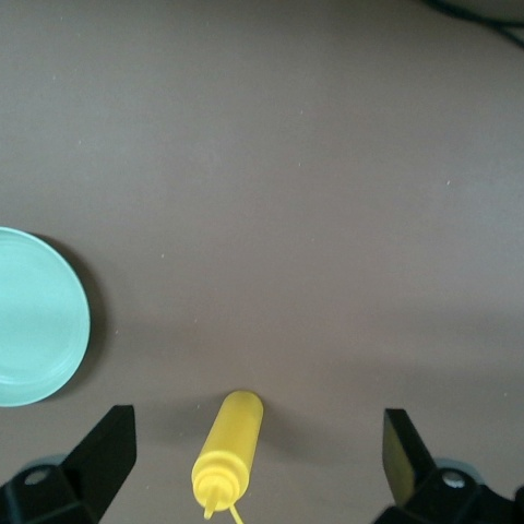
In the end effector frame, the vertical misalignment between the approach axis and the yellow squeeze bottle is 0.125 meters down.
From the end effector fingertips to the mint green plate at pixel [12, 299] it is 0.430 meters.
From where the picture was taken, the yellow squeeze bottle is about 0.336 meters away.
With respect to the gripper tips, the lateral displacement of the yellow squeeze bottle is 0.044 meters left.
